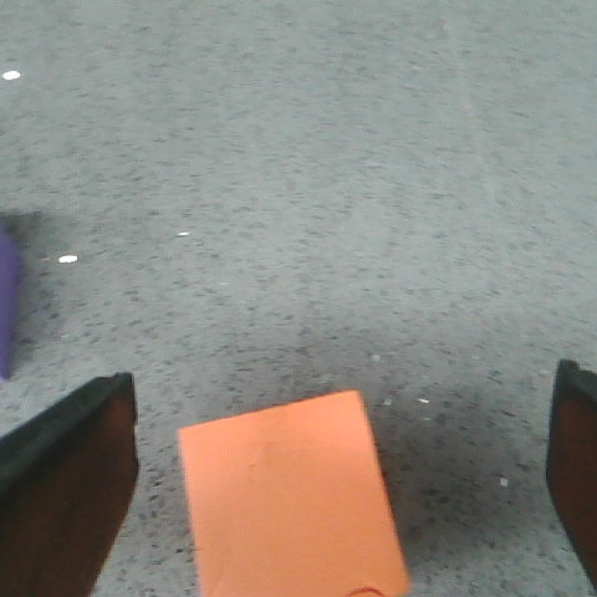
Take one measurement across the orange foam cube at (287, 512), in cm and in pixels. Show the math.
Physical size ≈ 5.8 cm
Edge pixels: (193, 534), (386, 490)
Size in pixels = sqrt((386 - 193)^2 + (534 - 490)^2) = 198 px
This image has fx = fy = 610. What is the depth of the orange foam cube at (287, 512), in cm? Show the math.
Depth = focal length * physical size / size in pixels = 610 * 5.8 / 198 = 17.9 cm
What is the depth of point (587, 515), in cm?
9.4
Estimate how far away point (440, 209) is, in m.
0.310
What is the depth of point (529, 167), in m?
0.329
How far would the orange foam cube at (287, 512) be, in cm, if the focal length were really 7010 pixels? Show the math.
Depth = focal length * physical size / size in pixels = 7010 * 5.8 / 198 = 205.3 cm
